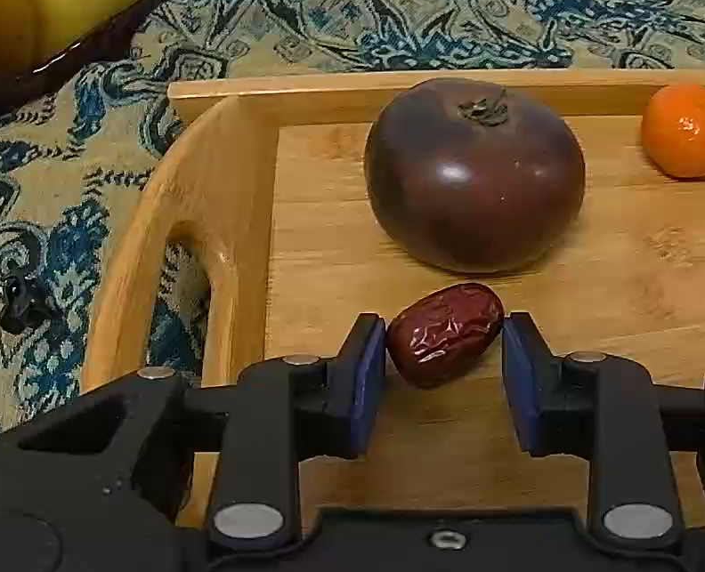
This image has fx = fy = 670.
Q1. distance point x=608, y=330 and point x=249, y=467
Measure in cm. Leave out the unit.
A1. 14

Q2. Point x=102, y=236 or point x=335, y=484: which one is nearer the camera?
A2. point x=335, y=484

Q3. From the camera, how far is point x=249, y=467 (cm)? Leave out the unit.
A3. 8

Q4. Quick one: depth of point x=594, y=330 (cm)? Leave out the unit.
A4. 18

Q5. Compute the depth of point x=608, y=330 in camera coordinates. Measure in cm. Leave out the unit.
A5. 18

Q6. What distance is point x=450, y=176 from the camera at (cm)? Leave out the unit.
A6. 17

